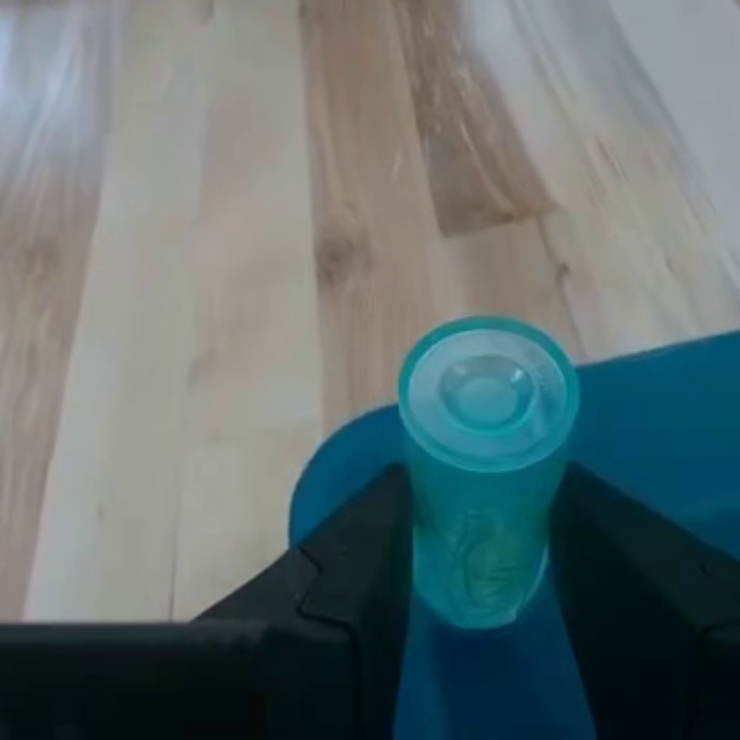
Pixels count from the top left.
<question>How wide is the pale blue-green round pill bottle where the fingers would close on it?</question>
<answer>It's about 2.0 centimetres across.</answer>
